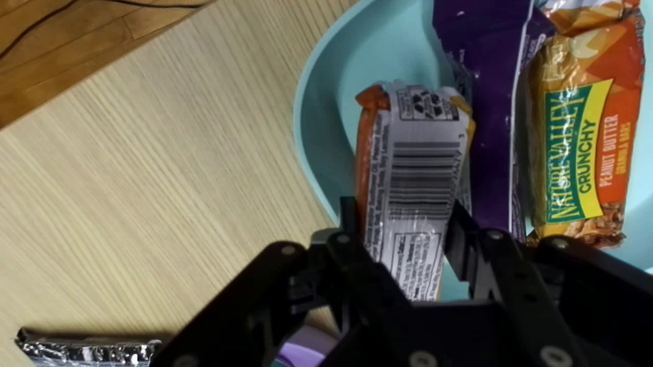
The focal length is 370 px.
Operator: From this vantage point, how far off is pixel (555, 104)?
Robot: About 15.4 centimeters from the camera.
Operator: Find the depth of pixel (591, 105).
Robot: Estimated at 15.2 centimeters.
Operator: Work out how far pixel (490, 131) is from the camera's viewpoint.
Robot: Looks like 15.6 centimeters.
